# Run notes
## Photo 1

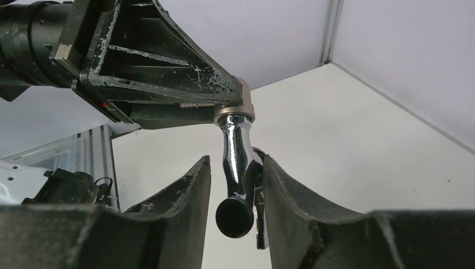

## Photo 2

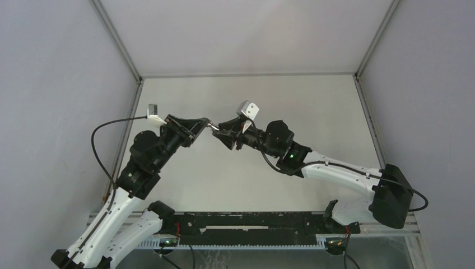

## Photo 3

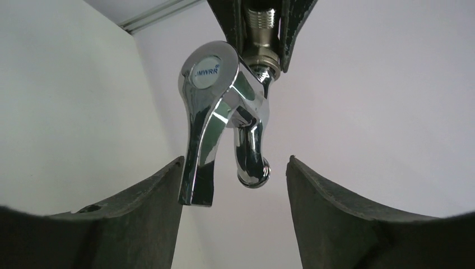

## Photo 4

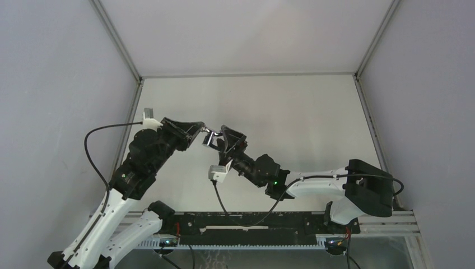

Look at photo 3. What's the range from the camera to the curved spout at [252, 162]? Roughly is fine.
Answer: 5 inches.
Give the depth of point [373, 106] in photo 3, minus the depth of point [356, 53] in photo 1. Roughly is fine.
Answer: -4 inches.
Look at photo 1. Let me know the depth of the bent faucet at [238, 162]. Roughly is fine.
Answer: 5 inches.
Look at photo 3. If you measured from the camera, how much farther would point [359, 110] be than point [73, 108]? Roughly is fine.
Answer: 9 inches.
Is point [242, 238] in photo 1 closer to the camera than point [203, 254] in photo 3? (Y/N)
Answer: Y.
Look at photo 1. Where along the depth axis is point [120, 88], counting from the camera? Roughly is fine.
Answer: 5 inches.
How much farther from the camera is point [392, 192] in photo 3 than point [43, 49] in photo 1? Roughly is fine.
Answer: 18 inches.
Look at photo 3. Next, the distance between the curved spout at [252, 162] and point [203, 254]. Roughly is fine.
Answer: 26 inches.
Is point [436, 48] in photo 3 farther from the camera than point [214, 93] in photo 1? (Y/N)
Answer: Y.
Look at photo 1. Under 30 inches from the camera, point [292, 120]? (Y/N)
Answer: Y.
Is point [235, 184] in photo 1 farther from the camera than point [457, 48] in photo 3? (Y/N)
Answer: N.
